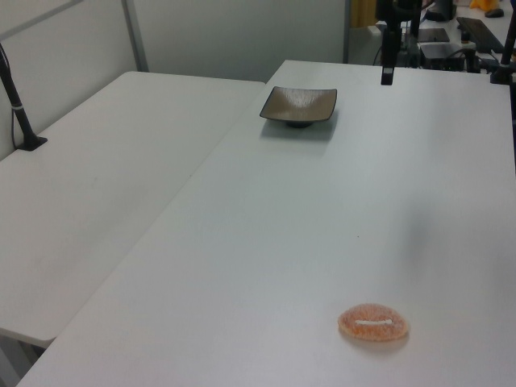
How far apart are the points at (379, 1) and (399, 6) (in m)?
0.04
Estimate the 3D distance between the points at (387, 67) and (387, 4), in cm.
11.2
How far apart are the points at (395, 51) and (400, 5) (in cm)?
8.1
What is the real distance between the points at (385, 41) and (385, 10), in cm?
6.0
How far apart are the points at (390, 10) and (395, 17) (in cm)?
1.5
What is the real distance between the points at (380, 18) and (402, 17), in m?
0.04
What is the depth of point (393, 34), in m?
0.89
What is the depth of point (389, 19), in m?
0.91
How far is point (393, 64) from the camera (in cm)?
91.4
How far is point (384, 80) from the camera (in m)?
0.95
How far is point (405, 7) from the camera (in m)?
0.90
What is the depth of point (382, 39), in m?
0.94
